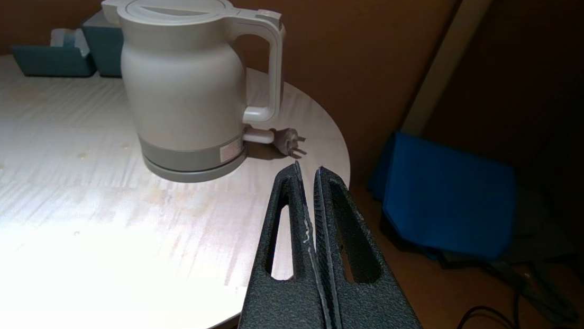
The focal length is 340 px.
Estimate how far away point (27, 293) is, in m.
0.313
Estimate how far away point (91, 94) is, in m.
0.578
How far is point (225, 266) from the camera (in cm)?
33.9
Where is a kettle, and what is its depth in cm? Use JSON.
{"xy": [188, 86], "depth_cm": 34.2}
